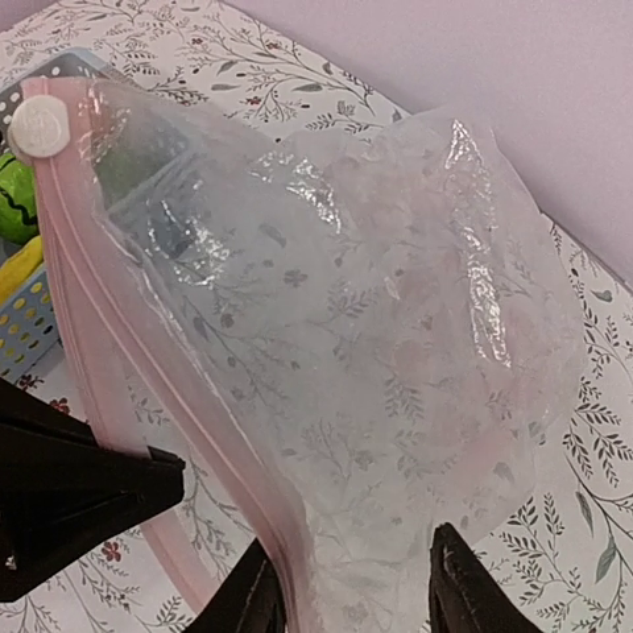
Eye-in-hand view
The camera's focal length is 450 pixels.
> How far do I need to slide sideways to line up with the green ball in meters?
Left by 0.239m
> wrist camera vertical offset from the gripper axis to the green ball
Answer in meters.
Up by 0.058m
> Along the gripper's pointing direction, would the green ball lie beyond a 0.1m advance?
Yep
